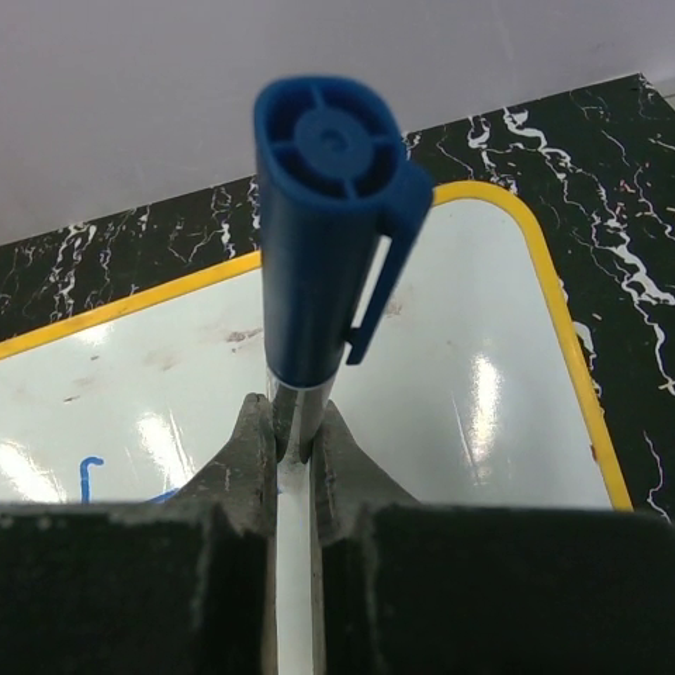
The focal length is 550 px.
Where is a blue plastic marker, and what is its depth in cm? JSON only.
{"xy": [342, 189], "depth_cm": 4.8}
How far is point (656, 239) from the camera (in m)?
0.398
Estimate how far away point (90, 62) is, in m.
0.482
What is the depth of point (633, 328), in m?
0.361
